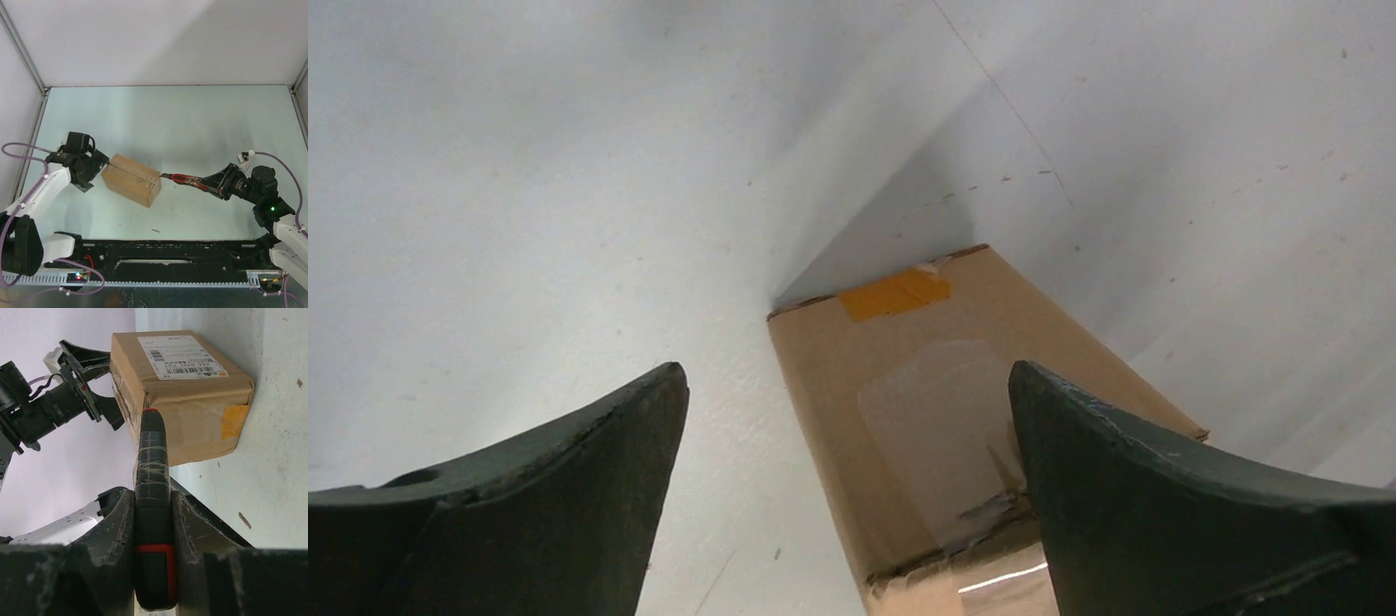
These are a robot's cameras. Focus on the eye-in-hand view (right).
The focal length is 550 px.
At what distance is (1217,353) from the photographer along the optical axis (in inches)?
14.16

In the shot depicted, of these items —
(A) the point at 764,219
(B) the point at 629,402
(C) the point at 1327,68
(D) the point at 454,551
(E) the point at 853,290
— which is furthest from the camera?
(C) the point at 1327,68

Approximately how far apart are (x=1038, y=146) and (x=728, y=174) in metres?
0.126

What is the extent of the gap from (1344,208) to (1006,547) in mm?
347

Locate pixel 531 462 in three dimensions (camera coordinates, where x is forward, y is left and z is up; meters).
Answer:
(0.082, 0.049, -0.023)

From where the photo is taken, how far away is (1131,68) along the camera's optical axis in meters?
0.222

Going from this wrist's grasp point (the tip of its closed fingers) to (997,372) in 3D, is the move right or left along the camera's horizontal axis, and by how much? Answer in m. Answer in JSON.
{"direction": "right", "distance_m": 0.047}

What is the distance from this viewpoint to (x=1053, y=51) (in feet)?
0.674

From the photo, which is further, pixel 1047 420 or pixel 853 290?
pixel 853 290

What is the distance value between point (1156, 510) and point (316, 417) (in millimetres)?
237

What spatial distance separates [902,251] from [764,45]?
0.309 ft

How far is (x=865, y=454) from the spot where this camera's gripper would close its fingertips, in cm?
2.4

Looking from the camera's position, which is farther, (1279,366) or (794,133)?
(1279,366)

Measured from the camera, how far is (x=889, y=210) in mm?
214

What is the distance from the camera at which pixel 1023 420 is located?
0.137m

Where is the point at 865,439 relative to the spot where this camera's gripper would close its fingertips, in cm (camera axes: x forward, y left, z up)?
(1.0, -0.5, -2.0)

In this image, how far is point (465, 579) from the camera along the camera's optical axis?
0.212ft

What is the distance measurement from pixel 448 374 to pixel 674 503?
0.359 ft

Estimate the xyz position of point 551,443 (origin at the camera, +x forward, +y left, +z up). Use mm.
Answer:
(90, 50, -22)

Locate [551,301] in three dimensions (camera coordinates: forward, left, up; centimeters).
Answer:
(18.4, 10.3, 0.2)

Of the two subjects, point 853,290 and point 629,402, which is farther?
point 853,290

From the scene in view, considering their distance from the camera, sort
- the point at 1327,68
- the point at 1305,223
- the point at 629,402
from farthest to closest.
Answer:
the point at 1305,223
the point at 1327,68
the point at 629,402

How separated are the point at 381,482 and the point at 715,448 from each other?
118mm

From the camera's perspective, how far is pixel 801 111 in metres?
0.183

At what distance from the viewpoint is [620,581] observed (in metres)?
0.107

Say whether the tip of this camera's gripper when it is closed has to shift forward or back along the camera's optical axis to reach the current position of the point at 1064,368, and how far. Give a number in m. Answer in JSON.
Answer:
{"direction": "forward", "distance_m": 0.024}

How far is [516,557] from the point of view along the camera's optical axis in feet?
0.242
